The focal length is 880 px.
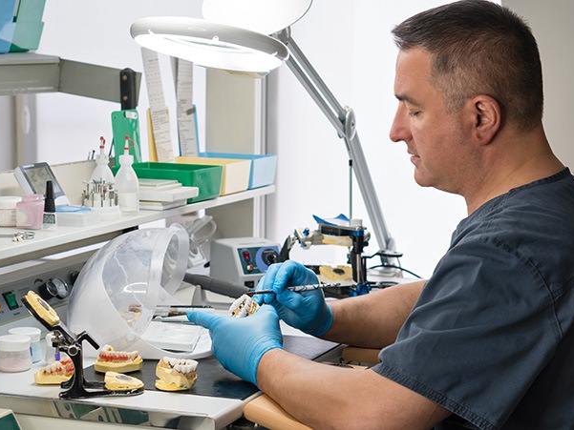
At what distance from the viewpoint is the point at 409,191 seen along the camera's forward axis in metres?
3.49

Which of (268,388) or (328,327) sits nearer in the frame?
(268,388)

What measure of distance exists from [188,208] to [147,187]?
14 centimetres

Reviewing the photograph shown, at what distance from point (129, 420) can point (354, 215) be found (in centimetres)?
216

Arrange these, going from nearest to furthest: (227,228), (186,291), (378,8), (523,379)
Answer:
1. (523,379)
2. (186,291)
3. (227,228)
4. (378,8)

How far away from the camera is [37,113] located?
276 cm

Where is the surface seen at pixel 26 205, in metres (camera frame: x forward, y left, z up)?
(1.91, 0.56, 0.02)

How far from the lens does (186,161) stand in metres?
2.70

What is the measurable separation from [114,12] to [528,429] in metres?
2.14

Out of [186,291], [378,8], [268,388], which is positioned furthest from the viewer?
[378,8]

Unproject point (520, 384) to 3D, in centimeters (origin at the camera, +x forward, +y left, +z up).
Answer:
(127, -33, -24)

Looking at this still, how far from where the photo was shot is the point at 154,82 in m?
2.54

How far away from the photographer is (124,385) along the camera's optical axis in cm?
158

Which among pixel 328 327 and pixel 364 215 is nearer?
pixel 328 327

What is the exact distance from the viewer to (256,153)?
9.86 ft

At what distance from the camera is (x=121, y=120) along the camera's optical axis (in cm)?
236

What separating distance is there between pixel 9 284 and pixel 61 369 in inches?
14.3

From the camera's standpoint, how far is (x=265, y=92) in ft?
11.8

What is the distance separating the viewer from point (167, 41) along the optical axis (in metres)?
1.82

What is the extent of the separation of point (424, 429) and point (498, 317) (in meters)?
0.20

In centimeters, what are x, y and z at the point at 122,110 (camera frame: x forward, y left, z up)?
(239, 44, 28)

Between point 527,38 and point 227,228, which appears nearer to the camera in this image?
point 527,38

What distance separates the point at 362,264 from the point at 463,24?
3.50 ft
